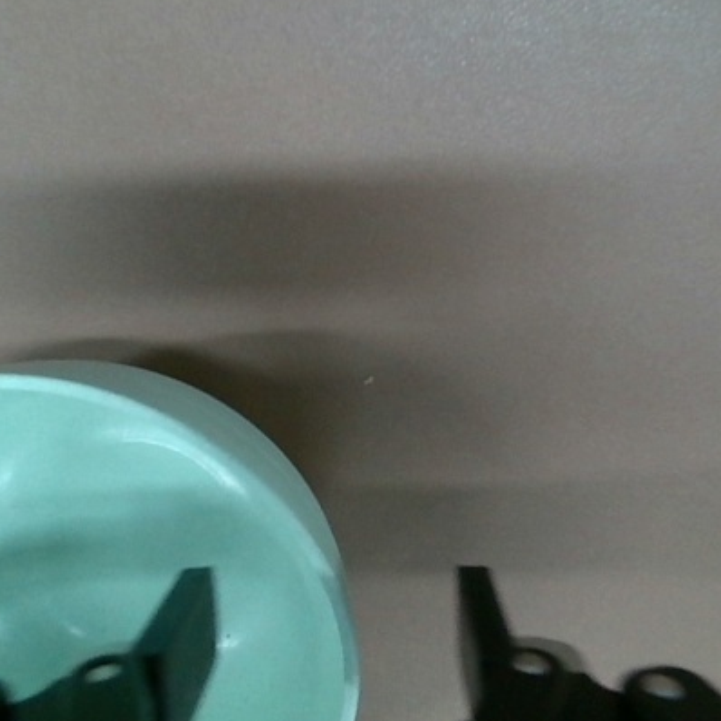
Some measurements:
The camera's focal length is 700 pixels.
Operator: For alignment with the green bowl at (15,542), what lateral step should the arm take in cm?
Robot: Best guess: 9.4 centimeters to the left.
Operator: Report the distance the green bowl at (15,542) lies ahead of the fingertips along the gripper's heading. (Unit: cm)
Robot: 3.6 centimeters in the pointing direction.
